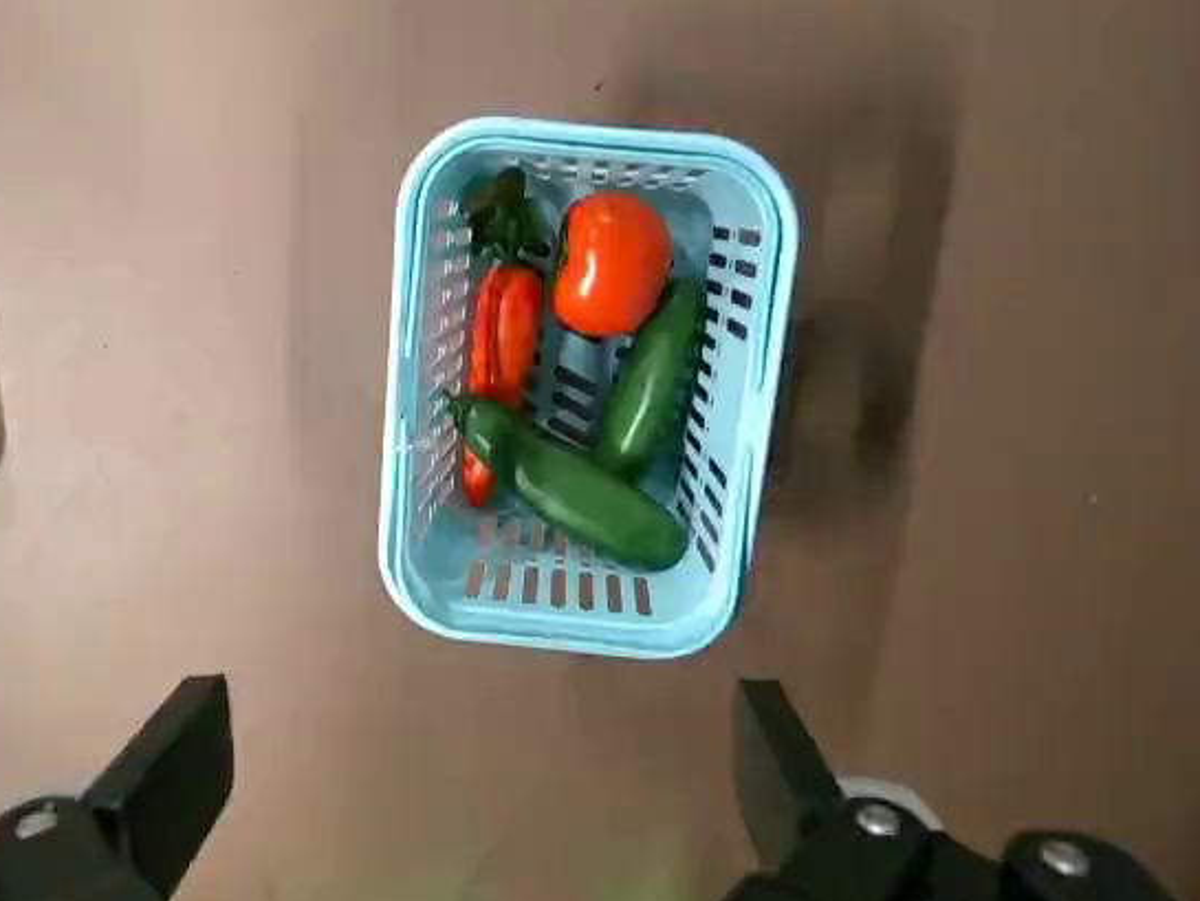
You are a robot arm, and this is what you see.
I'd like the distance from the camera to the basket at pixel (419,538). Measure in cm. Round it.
50 centimetres.

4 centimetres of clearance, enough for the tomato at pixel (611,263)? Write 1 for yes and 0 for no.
0

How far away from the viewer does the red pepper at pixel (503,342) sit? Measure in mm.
547 millimetres.

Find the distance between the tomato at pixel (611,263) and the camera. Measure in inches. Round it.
19 inches.

